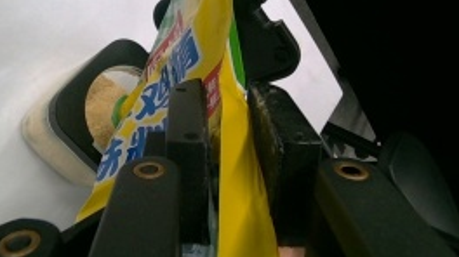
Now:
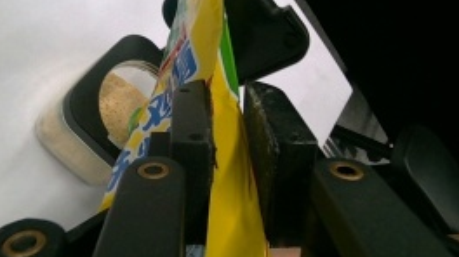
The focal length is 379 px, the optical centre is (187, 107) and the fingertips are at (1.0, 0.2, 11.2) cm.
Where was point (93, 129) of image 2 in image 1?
[78, 136]
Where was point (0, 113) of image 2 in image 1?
out of view
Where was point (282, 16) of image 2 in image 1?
[274, 30]
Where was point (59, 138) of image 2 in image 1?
[45, 139]
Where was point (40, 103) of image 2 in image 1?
[27, 102]
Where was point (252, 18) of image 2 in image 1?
[245, 29]
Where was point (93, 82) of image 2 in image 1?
[80, 86]
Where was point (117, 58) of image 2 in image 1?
[105, 63]
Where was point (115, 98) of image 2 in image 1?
[102, 101]
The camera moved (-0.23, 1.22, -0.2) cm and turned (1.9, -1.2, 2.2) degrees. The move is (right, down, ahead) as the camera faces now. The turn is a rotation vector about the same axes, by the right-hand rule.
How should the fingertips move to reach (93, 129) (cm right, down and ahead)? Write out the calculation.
Match in image 1: (78, 136)
Lens distortion: small
Without the rotation = (78, 136) rotated by (-1.9, 1.2, -2.2) degrees = (88, 152)
Disparity in y = 152 - 129 = 23 px
Pixels from centre = 152 - 107 = 45 px
Depth = (focal length * move down - pixels from centre * move ahead) / disparity = (379 * 1.22 - 45 * (-0.2)) / 23 = (462.38 - (-9)) / 23 = 471.38 / 23 = 20.5 cm
Right of the camera = (x - centre x) * depth / focal length = (93 - 187) * 20.5 / 379 = -5.1 cm
Down from the camera = (y - centre y) * depth / focal length = (129 - 107) * 20.5 / 379 = 1.2 cm
From the fingertips = (right, down, depth) - fingertips = (-5.1, 1.2, 20.5) - (1.0, 0.2, 11.2) = (-6.1, 1.0, 9.3) cm
Would closing now pinch that exact spot? no
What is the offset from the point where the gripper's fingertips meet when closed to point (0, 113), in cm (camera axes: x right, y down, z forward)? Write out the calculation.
Match in image 1: out of view, so can't triangulate
Depth: about 25.5 cm
Right of the camera = (x - centre x) * depth / focal length = (0 - 187) * 25.5 / 379 = -12.6 cm
Down from the camera = (y - centre y) * depth / focal length = (113 - 107) * 25.5 / 379 = 0.4 cm
From the fingertips = (right, down, depth) - fingertips = (-12.6, 0.4, 25.5) - (1.0, 0.2, 11.2) = (-13.6, 0.2, 14.3) cm
Would closing now pinch that exact spot? no
